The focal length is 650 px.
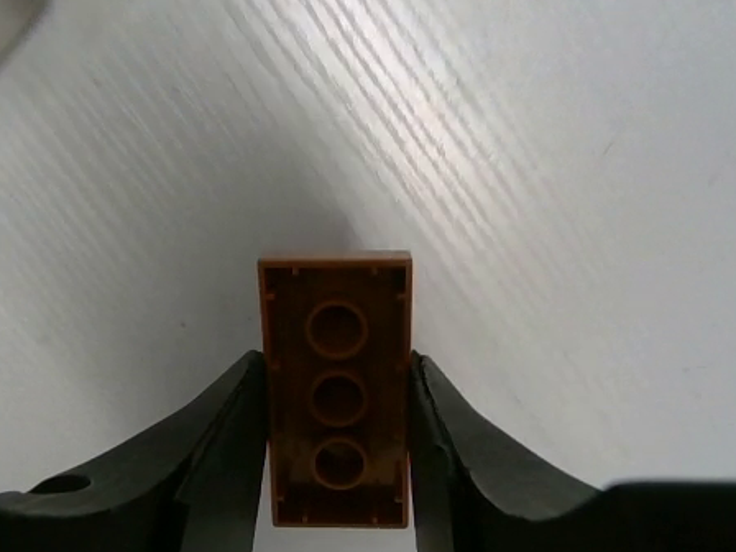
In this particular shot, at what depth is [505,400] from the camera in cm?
20.1

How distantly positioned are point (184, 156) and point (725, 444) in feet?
0.64

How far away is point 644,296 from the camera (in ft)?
0.65

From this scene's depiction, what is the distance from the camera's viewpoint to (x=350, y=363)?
0.14 m

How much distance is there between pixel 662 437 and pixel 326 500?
123 millimetres

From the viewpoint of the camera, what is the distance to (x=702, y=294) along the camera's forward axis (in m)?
0.20

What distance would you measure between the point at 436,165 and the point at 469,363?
61 mm

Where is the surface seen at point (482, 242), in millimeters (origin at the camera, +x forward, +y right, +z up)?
(189, 33, 10)

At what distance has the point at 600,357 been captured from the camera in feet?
0.66

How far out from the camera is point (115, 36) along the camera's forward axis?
169 mm

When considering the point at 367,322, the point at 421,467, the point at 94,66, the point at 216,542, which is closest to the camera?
the point at 216,542

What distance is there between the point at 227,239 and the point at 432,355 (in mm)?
70

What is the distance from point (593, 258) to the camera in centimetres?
19.3

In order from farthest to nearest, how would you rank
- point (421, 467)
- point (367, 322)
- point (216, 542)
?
point (367, 322), point (421, 467), point (216, 542)

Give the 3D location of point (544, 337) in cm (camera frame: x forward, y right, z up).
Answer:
(19.7, 5.4, -1.9)

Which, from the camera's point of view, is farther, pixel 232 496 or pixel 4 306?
pixel 4 306

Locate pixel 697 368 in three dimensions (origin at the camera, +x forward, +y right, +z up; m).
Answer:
(0.204, 0.106, -0.030)

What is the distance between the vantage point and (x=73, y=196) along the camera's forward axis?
6.94 inches

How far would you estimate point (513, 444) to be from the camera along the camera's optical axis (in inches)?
3.69

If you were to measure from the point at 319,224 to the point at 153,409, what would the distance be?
0.07 m

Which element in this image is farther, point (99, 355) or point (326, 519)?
point (99, 355)

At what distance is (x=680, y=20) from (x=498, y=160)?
0.06 m

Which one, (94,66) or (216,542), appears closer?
(216,542)
